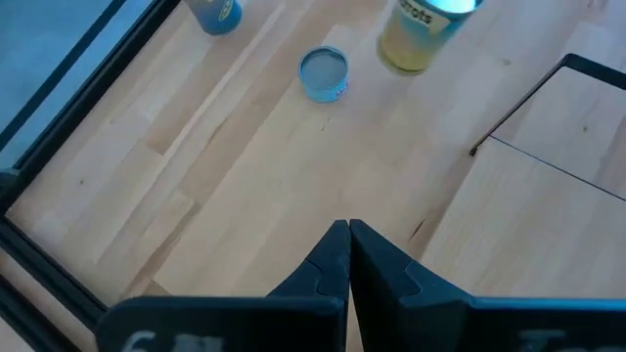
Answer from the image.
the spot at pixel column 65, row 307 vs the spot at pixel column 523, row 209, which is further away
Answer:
the spot at pixel column 65, row 307
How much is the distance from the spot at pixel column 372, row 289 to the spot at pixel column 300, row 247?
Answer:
about 0.313 meters
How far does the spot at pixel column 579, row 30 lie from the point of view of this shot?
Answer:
about 0.410 meters
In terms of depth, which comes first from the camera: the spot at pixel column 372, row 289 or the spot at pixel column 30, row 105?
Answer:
the spot at pixel column 372, row 289
